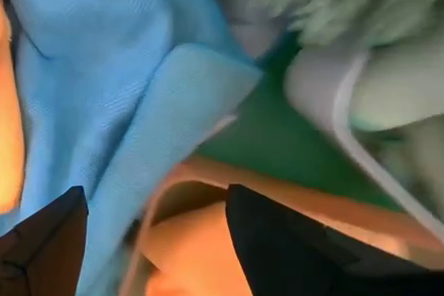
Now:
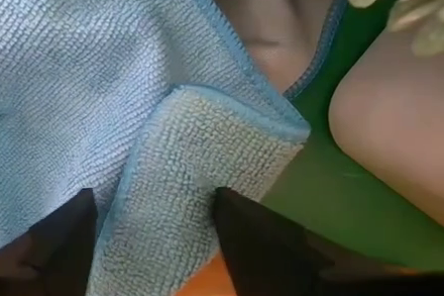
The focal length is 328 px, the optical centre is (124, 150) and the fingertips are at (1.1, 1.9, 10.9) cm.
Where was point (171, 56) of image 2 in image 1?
[177, 26]
